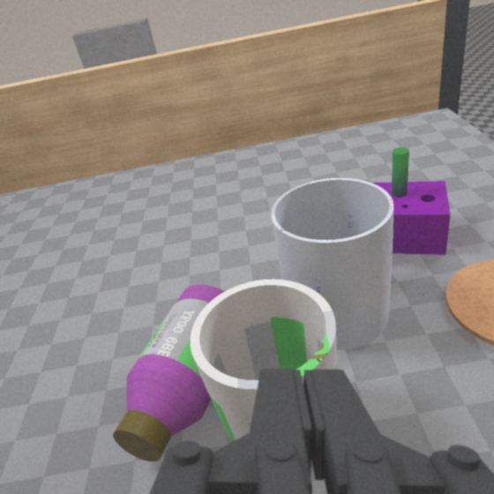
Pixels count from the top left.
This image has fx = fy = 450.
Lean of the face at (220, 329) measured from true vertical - 2°
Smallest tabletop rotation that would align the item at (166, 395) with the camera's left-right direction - 70°
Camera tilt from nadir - 55°
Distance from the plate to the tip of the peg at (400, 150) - 4.1 centimeters
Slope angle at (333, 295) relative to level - 89°
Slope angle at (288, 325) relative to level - 87°
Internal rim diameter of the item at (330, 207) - 7.3 centimeters
